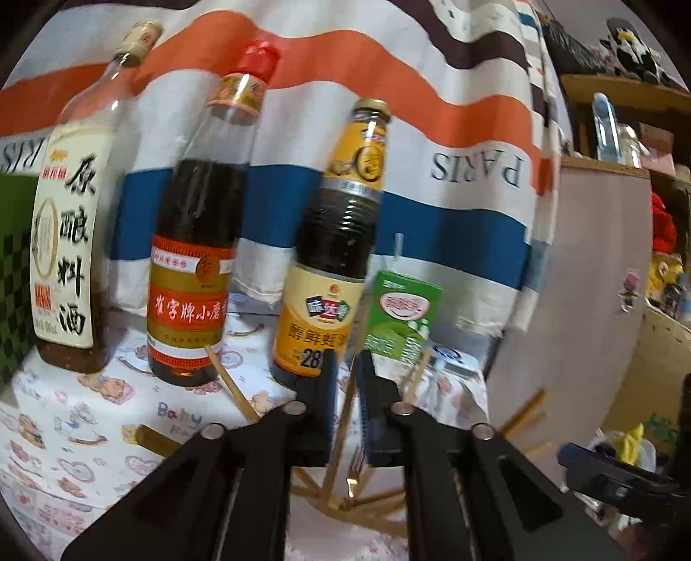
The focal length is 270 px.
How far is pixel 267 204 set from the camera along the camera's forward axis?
19.0 centimetres

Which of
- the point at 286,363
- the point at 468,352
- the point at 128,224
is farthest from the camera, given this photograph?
the point at 468,352

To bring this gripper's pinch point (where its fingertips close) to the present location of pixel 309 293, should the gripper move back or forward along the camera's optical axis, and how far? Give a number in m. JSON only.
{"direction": "forward", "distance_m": 0.055}

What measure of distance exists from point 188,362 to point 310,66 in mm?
249

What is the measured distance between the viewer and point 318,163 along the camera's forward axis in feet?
0.61

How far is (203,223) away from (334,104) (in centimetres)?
13.5

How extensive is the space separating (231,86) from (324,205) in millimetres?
112

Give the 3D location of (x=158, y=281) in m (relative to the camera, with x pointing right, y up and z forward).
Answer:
(-0.116, 0.004, 0.137)

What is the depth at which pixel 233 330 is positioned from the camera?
0.816 feet

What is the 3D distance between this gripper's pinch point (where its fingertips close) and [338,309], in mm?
63

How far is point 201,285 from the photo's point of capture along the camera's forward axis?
0.482 ft

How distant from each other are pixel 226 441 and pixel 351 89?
24.0 cm

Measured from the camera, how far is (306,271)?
18.6 cm

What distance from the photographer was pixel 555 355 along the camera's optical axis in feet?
0.84

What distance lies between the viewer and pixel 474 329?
0.23m

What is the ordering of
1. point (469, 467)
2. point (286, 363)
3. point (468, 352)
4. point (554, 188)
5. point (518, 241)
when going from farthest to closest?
point (468, 352), point (554, 188), point (518, 241), point (286, 363), point (469, 467)

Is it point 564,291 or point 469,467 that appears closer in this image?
point 469,467

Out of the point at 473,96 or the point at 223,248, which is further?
the point at 473,96

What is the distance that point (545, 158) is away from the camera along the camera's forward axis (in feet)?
0.87

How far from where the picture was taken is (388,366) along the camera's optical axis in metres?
0.26

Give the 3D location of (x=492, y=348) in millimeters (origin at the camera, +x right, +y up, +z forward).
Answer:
(220, -88, 342)

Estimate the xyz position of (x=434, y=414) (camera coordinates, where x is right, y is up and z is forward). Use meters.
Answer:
(0.109, -0.153, 0.281)

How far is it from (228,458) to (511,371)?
0.37 m

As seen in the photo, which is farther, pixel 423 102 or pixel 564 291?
pixel 564 291

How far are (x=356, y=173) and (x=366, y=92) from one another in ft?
0.29

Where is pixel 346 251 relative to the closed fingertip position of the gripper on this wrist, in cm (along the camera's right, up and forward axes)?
(0.2, 6.0, 5.5)

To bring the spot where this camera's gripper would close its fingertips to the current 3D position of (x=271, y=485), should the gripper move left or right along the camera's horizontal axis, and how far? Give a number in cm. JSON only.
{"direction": "left", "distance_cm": 1.7}
